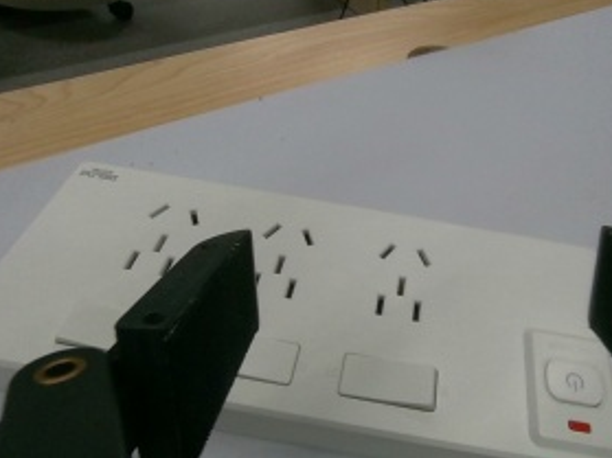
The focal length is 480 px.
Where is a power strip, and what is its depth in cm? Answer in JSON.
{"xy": [428, 362], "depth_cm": 15.2}
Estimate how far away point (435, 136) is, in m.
0.262
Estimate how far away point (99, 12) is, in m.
1.488
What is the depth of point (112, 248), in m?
0.167
